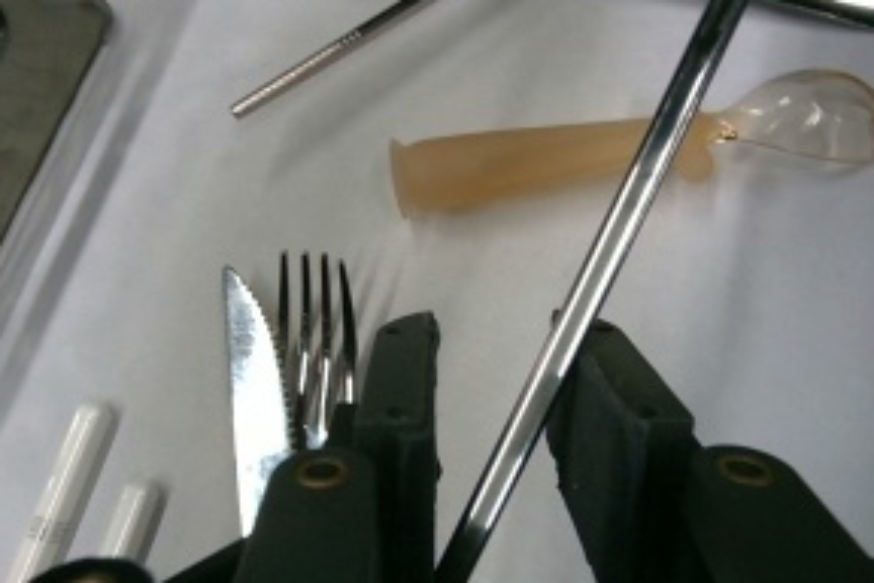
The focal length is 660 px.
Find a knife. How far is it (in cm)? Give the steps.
Position in the image: (253, 381)
Endpoints: (228, 401), (282, 396)
Size in pixels = √((282 - 228)² + (401 - 396)²) = 54 px
Physical size ≈ 1.4 cm
Depth = focal length · physical size / size in pixels = 660 · 1.4 / 54 = 17.1 cm
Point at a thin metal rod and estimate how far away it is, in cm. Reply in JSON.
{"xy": [250, 104], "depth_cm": 19.3}
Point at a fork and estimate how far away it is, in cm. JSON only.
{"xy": [317, 359], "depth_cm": 16.9}
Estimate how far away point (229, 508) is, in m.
0.161
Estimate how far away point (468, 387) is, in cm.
16.3
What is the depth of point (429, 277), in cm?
17.4
